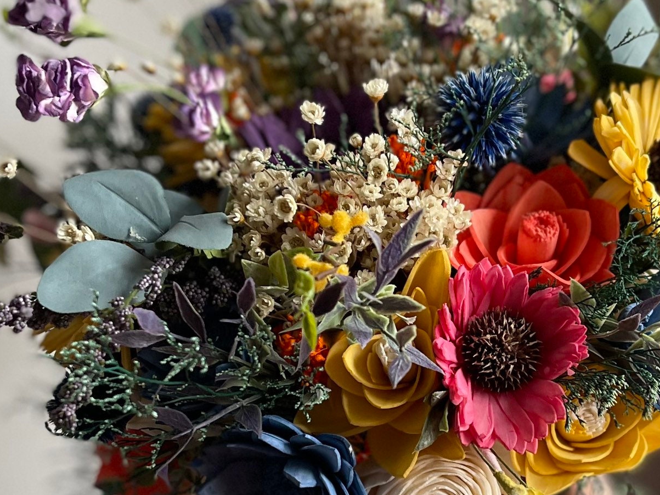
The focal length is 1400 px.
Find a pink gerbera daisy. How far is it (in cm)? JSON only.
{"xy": [506, 355], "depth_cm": 48.8}
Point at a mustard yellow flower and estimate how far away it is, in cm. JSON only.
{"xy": [377, 390], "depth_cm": 49.2}
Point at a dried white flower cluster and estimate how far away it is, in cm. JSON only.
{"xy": [337, 201], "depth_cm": 51.5}
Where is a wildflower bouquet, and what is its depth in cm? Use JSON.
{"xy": [406, 252], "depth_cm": 49.2}
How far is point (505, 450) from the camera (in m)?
0.510
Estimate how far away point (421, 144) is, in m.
0.509
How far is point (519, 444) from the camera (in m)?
0.490
